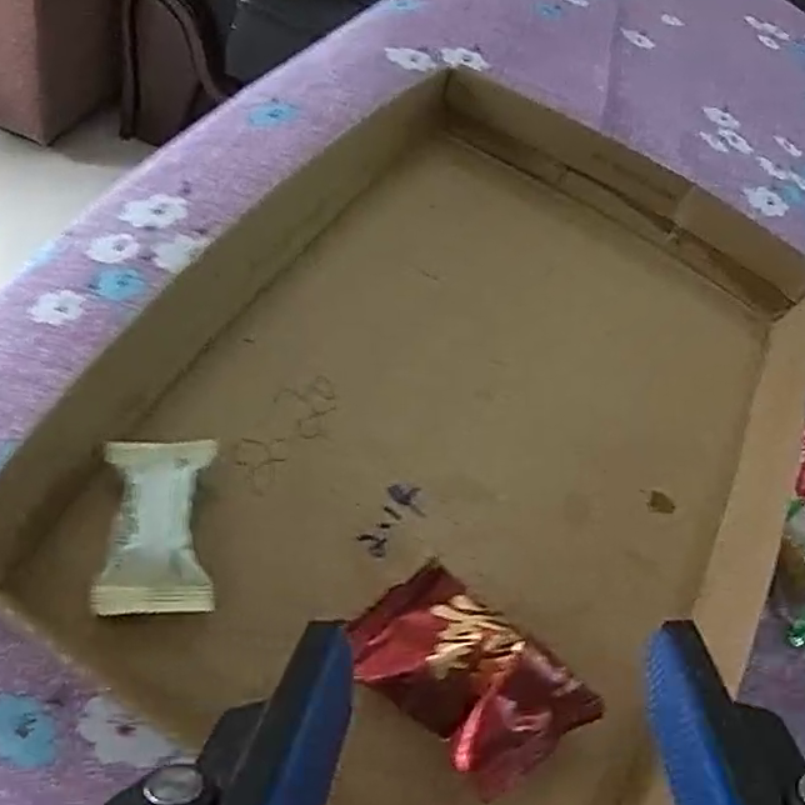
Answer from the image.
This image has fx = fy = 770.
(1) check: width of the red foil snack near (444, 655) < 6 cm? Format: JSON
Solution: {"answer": true}
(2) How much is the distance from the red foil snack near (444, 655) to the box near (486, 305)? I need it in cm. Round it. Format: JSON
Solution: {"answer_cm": 15}
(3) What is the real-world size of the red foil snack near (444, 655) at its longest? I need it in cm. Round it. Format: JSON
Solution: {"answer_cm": 6}
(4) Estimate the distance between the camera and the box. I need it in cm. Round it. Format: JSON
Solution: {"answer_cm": 30}
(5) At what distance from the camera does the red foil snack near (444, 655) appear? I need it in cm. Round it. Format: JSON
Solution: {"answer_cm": 19}
